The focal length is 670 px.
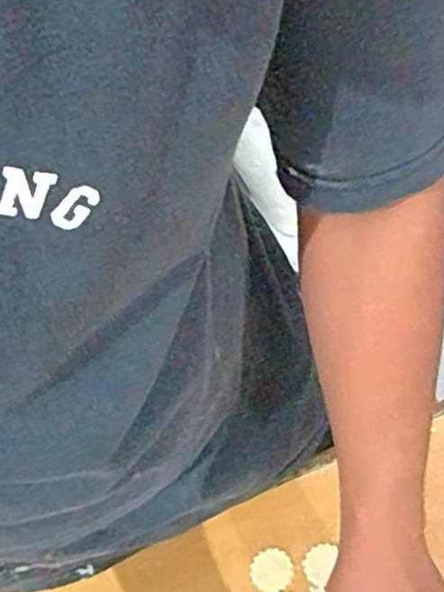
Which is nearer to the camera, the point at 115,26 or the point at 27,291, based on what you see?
the point at 115,26

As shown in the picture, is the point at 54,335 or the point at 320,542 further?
the point at 320,542

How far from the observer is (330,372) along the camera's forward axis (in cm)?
40.6

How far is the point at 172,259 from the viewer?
10.28 inches

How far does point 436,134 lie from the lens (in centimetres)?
31.3

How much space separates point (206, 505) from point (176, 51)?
1.131 ft

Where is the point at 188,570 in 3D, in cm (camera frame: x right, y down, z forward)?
(-2.7, 22.8, 54.9)

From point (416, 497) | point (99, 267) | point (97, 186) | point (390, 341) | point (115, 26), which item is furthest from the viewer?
point (416, 497)

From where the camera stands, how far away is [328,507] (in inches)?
22.05

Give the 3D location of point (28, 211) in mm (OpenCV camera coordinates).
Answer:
(-58, -25, 204)

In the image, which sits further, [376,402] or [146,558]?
[146,558]

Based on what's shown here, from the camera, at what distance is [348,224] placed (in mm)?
356

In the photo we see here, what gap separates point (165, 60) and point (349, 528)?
33.5 cm

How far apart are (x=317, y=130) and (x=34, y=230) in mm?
142

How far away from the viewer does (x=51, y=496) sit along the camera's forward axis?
316 mm

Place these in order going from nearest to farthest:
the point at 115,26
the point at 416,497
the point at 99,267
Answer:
the point at 115,26 < the point at 99,267 < the point at 416,497

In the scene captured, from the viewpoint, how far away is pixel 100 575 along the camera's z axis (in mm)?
555

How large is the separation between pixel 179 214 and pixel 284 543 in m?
0.39

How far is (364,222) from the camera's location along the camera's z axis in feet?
1.15

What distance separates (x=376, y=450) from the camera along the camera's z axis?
39.2 cm

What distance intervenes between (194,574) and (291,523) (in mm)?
90

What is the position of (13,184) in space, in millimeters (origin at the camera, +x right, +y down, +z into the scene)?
(-59, -32, 195)

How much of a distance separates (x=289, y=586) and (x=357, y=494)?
0.529 feet
